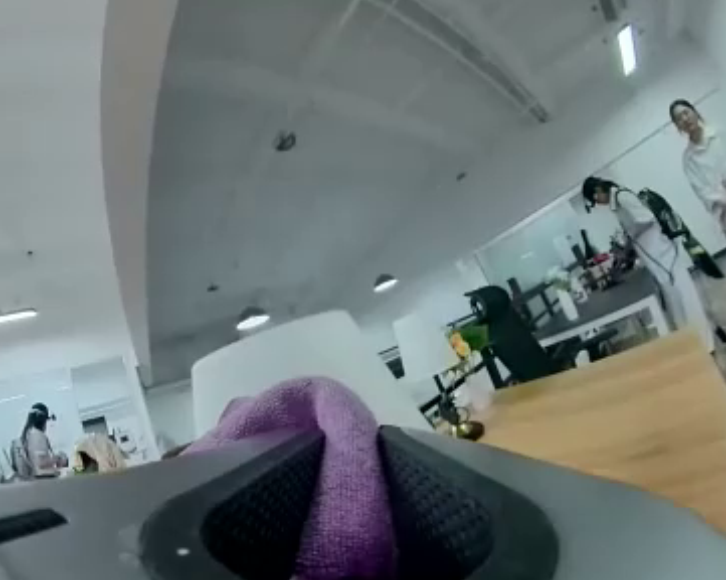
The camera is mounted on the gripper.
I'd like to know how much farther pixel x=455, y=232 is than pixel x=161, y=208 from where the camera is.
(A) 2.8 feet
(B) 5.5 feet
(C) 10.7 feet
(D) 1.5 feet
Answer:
C
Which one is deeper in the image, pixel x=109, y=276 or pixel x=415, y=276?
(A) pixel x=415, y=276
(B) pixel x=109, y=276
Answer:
A
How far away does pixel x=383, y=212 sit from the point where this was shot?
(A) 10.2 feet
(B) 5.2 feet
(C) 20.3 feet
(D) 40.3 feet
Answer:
C
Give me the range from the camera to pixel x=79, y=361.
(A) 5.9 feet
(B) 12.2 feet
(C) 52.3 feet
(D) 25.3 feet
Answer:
B
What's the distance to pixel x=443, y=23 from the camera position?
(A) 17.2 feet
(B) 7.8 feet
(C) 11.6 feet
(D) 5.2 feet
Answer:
B
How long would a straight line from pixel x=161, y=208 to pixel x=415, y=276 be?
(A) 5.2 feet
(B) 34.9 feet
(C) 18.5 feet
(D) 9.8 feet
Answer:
C
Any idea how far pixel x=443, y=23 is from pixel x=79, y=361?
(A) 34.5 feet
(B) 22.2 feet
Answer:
B
